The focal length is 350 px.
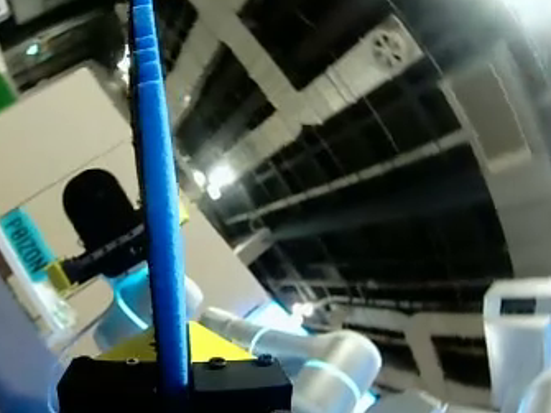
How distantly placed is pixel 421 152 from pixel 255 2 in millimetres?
3171

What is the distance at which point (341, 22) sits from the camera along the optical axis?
3.983m

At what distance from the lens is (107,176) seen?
12.79 inches

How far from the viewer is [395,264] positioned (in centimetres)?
578.6

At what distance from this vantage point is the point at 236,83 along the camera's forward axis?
5.806 meters

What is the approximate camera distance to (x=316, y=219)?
20.393 ft

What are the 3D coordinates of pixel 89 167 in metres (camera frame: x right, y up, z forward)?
(-1.361, 0.292, 2.293)

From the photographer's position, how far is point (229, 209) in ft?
25.081

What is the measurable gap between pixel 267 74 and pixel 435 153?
2.701 metres

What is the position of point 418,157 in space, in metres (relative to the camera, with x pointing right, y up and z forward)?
(2.036, 0.640, 4.548)

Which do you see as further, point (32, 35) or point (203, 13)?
point (32, 35)

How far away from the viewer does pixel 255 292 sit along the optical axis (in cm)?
240.7

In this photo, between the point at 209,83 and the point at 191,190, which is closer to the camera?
the point at 209,83

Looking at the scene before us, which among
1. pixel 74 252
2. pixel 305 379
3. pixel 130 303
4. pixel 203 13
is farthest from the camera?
pixel 203 13

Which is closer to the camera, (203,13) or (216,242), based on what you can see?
(216,242)

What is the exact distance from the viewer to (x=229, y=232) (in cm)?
772.1

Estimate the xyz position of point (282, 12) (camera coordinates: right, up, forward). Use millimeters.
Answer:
(244, 2722, 4430)

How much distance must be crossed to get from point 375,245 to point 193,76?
4439 mm

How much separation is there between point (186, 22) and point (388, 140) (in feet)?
12.972

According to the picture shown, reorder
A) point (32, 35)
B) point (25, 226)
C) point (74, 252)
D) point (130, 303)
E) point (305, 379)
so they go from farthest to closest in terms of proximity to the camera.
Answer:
1. point (32, 35)
2. point (74, 252)
3. point (25, 226)
4. point (305, 379)
5. point (130, 303)

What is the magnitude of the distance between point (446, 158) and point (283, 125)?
100.67 inches

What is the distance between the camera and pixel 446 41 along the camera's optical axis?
3337mm

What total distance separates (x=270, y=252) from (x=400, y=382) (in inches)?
162.23
